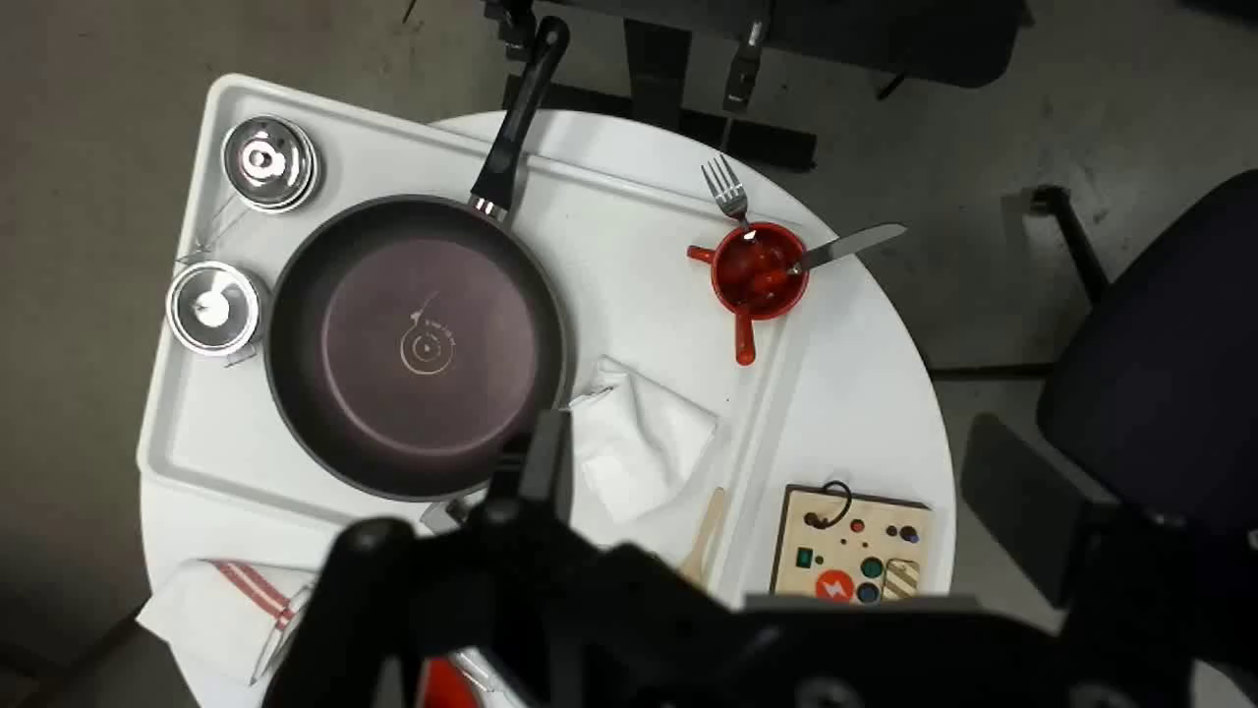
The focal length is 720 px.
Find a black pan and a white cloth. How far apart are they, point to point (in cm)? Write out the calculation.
Black pan: at (417, 335), depth ≈ 79.1 cm
White cloth: at (224, 608), depth ≈ 81.1 cm
Difference across the image ≈ 37.8 cm
Depth difference = 81.1 − 79.1 = 2.0 cm
Total distance = √(difference across the image² + depth difference²) = √(37.8² + 2.0²) = 37.9 cm
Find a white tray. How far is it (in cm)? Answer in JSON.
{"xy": [604, 227], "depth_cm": 76.2}
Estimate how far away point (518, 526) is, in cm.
11.0
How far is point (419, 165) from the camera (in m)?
0.767
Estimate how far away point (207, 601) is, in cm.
81.3
